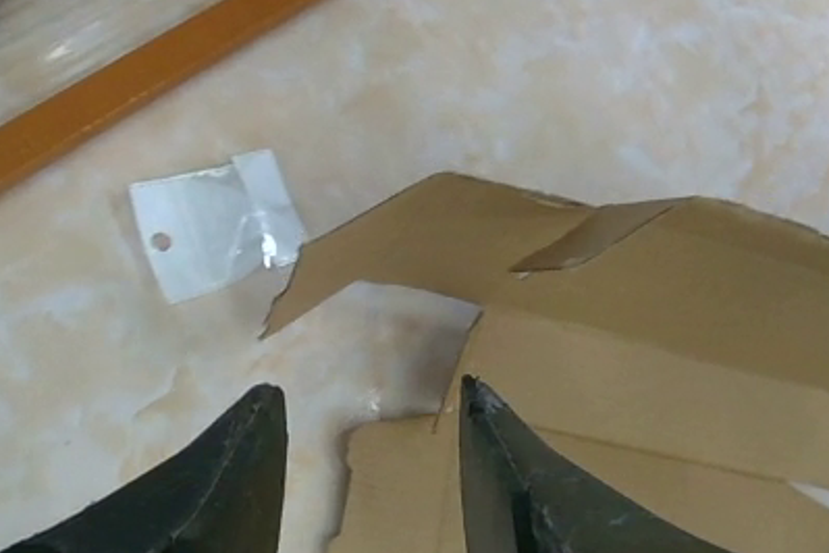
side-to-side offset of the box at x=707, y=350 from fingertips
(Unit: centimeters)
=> Right: 15.1 cm.
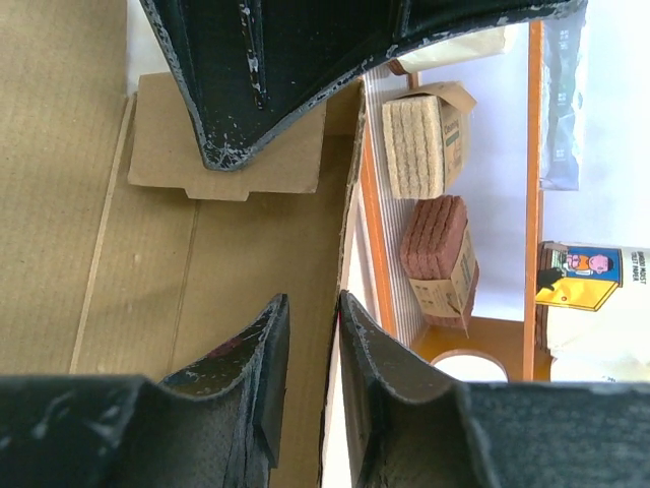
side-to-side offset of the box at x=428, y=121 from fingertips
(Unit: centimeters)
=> Right: 10.1 cm.
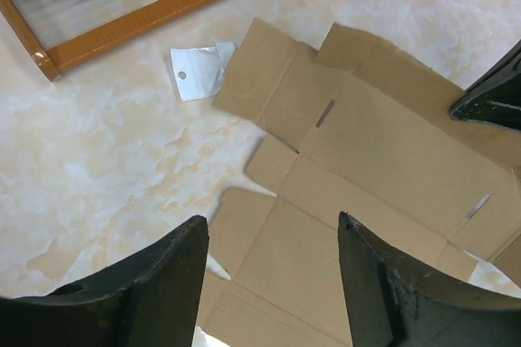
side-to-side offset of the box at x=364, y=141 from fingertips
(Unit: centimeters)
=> Right: 9.1 cm.
